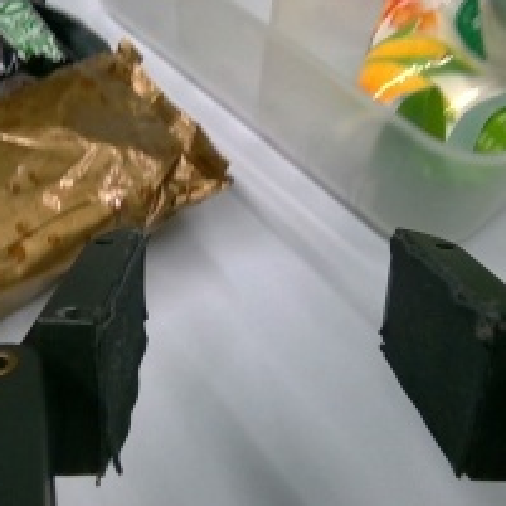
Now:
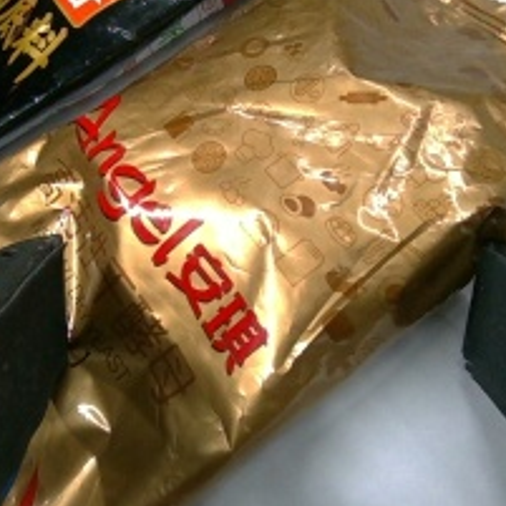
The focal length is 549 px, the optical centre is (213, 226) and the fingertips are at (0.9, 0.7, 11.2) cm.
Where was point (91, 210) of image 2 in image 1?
out of view
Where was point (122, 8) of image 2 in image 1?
out of view
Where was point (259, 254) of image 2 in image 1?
out of view
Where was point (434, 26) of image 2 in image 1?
[130, 111]
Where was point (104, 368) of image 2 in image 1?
out of view
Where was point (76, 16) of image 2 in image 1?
out of view
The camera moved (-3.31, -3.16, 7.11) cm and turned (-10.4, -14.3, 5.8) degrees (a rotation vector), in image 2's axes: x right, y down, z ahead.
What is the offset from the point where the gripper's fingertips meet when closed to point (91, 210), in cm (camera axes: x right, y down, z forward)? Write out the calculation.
In image 1: out of view, so can't triangulate
Depth by eye ≈ 10.5 cm
Right of the camera = (x − centre x) × depth / focal length = (91 − 213) × 10.5 / 549 = -2.3 cm
Down from the camera = (y − centre y) × depth / focal length = (210 − 226) × 10.5 / 549 = -0.3 cm
From the fingertips = (right, down, depth) − fingertips = (-2.3, -0.3, 10.5) − (0.9, 0.7, 11.2) = (-3.2, -1.0, -0.7) cm
Between the fingers? maybe
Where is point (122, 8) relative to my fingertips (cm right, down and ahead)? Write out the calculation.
In image 1: out of view, so can't triangulate
Depth by eye ≈ 13.1 cm
Right of the camera = (x − centre x) × depth / focal length = (122 − 213) × 13.1 / 549 = -2.2 cm
Down from the camera = (y − centre y) × depth / focal length = (8 − 226) × 13.1 / 549 = -5.2 cm
From the fingertips = (right, down, depth) − fingertips = (-2.2, -5.2, 13.1) − (0.9, 0.7, 11.2) = (-3.1, -5.9, 1.9) cm
Between the fingers? no
